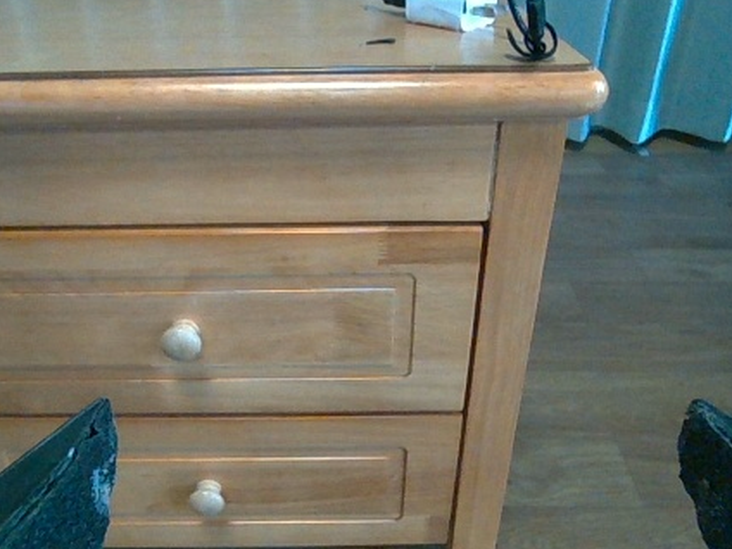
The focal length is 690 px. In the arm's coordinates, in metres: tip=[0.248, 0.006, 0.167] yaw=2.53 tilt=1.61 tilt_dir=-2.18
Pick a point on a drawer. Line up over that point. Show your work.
Drawer: at (185, 321)
Going straight down, the gripper lands: below the image
Offset right in the image ~ -0.107 m
Offset up in the image ~ 0.289 m
Image right, in the arm's axes = (cos(yaw), sin(yaw)) = (cos(2.53), sin(2.53)) = (-0.819, 0.574)
Image up, in the arm's axes = (-sin(yaw), cos(yaw)) = (-0.574, -0.819)
Move = offset right * image right + offset up * image up = -0.107 * (-0.819, 0.574) + 0.289 * (-0.574, -0.819) = (-0.078, -0.298) m
Goal = tip + move = (0.248, 0.006) + (-0.078, -0.298) = (0.170, -0.292) m
Length of the move = sqrt((-0.078)**2 + (-0.298)**2) = 0.308 m
Already lined up (within 0.02 m)? 0.308 >= 0.02, so no
